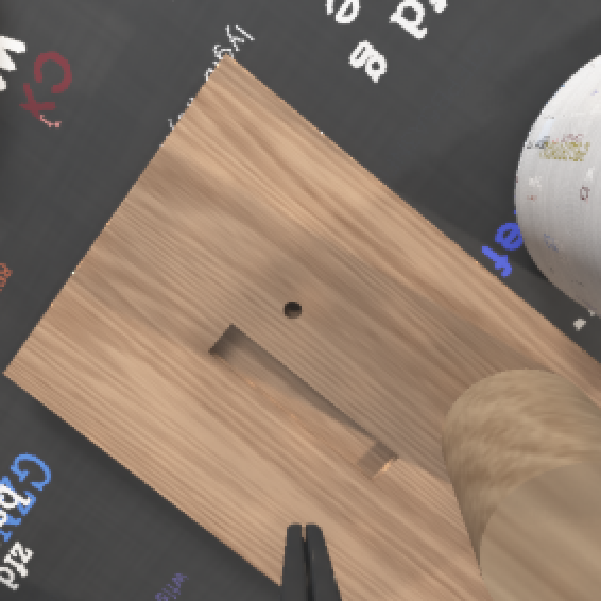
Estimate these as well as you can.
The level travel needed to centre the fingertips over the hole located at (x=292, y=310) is 2.5 cm.
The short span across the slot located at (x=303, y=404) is 1.2 cm.
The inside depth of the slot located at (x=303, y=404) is 0.3 cm.
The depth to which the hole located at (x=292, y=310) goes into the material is 0.9 cm.
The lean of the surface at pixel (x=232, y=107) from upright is 90 deg.
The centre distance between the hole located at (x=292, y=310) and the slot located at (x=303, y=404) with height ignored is 3.0 cm.
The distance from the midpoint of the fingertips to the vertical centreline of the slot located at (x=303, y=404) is 0.6 cm.
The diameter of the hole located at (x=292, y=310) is 0.5 cm.
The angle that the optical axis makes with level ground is 76 deg.
